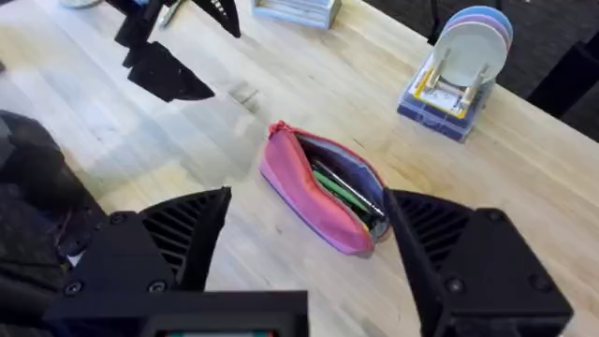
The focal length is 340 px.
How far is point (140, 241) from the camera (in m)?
0.130
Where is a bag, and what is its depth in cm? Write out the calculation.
Position in the image: (294, 145)
Edges: (269, 135), (384, 233)
Size in the image = sqrt((384 - 269)^2 + (233 - 135)^2) = 151 px
Physical size: about 22.2 cm
Distance = focal length * physical size / size in the image = 340 * 22.2 / 151 = 50.0 cm
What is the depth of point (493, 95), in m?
0.680
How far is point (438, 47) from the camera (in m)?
0.601
